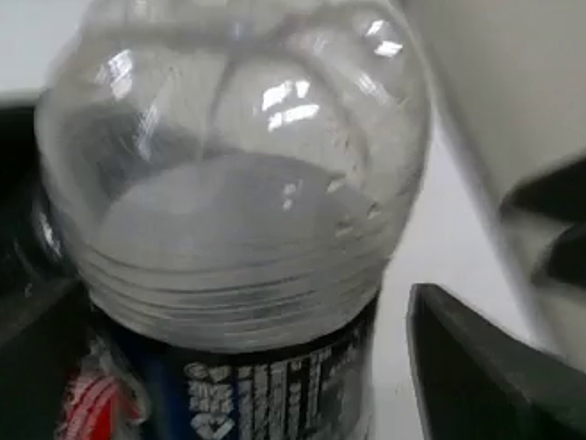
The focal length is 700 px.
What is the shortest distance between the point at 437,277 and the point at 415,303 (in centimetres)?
60.2

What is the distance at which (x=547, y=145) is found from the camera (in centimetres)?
76.9

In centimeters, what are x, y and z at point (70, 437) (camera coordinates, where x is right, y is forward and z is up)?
(-11.7, 36.4, -11.4)

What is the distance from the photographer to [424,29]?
0.86 metres

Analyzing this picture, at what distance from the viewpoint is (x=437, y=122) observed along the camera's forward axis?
813 millimetres

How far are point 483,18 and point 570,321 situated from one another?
354 millimetres

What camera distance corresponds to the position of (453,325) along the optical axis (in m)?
0.12

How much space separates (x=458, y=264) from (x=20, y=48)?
0.48 metres

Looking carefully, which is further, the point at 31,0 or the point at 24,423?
the point at 31,0

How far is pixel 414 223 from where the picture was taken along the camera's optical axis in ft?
2.43

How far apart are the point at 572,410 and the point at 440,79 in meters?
0.81

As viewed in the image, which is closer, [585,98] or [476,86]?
[585,98]

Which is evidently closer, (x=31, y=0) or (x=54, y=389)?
(x=54, y=389)

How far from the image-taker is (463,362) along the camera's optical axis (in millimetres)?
109

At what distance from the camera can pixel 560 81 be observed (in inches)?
29.19

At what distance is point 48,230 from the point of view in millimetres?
304

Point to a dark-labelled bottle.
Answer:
(230, 232)

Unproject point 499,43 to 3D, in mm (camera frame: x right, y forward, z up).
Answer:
(229, 784, 196)
